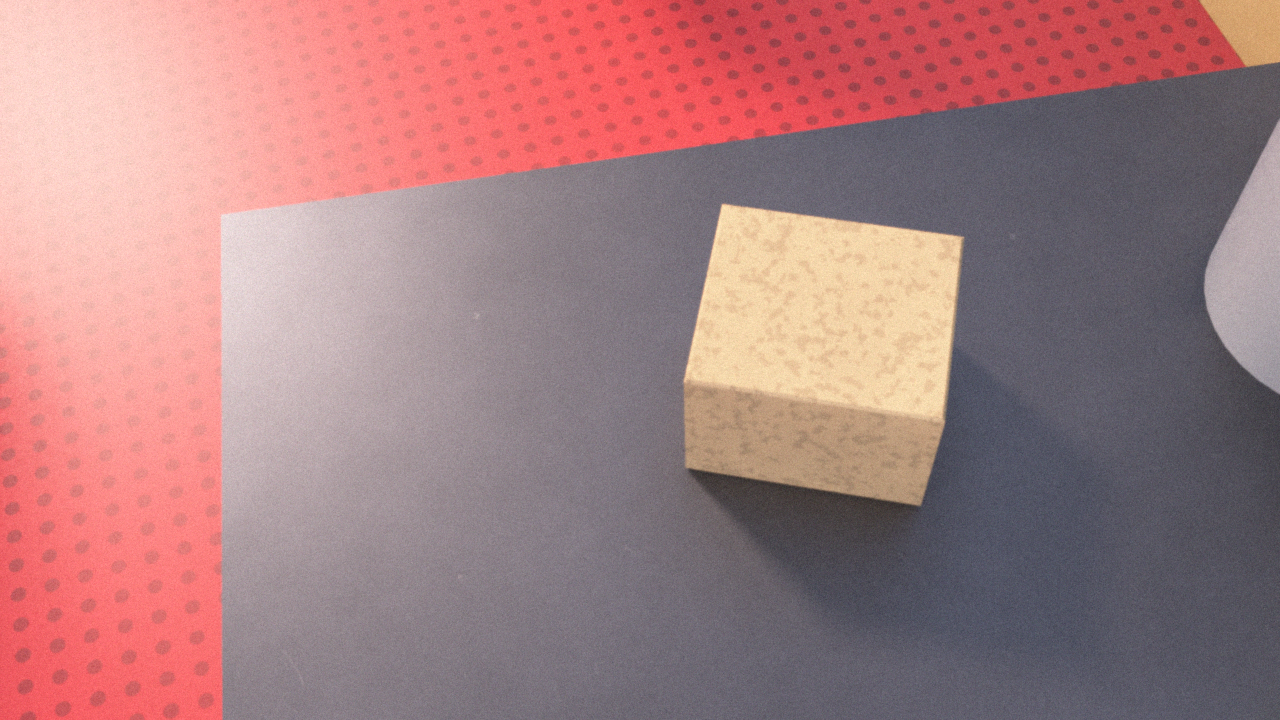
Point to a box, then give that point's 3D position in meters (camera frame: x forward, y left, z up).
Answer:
[822, 353], at (0.372, -0.047, 0.002)

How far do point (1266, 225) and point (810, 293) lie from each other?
125mm

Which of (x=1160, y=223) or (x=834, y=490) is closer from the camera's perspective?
(x=834, y=490)

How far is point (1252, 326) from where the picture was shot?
409 mm

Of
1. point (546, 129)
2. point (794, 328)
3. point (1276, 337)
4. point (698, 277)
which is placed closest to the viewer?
point (794, 328)

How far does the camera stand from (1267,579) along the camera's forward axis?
38.6cm

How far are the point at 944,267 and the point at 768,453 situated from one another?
68 mm

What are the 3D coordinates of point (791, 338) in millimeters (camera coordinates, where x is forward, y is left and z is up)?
(375, -39, 6)

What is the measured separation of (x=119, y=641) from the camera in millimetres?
391

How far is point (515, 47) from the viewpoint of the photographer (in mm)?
502

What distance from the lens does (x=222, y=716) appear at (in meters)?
0.377

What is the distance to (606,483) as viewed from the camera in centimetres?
40.9

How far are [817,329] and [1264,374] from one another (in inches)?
5.49

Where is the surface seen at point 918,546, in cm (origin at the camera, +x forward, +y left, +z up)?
(39.5, -7.6, -5.1)

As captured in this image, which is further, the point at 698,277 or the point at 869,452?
the point at 698,277

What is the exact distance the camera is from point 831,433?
1.235 ft

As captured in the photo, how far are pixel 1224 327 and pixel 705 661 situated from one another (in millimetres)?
183

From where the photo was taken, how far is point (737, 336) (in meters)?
0.376
